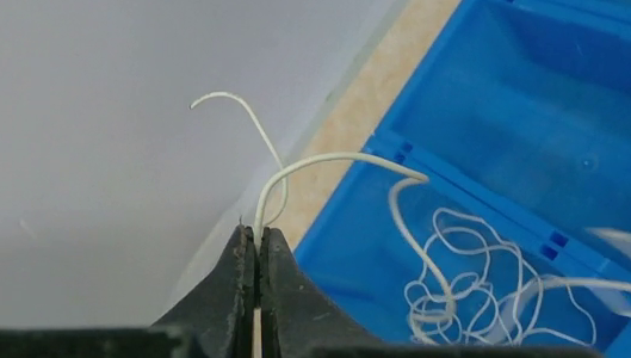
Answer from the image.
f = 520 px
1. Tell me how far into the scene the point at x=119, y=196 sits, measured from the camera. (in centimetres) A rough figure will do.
about 57 cm
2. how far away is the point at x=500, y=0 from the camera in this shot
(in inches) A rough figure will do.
about 17 in
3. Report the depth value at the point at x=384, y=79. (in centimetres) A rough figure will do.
about 61 cm
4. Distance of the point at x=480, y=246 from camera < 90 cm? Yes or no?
yes
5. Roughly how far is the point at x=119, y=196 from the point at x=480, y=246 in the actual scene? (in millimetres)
about 383 mm
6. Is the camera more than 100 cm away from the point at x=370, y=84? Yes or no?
no
